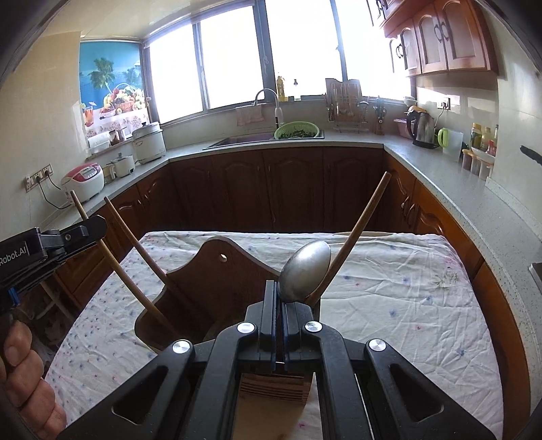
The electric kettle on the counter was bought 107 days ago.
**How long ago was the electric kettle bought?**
107 days ago

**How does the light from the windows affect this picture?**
The windows are so bright that they're blown out to white, while the room itself is still clear enough to see.

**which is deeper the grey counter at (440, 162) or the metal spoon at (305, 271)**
The grey counter

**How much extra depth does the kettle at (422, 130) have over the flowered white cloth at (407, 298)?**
0.63m

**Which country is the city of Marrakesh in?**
Marrakesh is in Morocco.

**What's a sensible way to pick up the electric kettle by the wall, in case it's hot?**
Lift it by its handle, keep it upright and avoid touching its metal body.

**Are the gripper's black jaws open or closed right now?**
The black jaws look closed, or very nearly so.

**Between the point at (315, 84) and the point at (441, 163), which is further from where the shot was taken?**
The point at (315, 84)

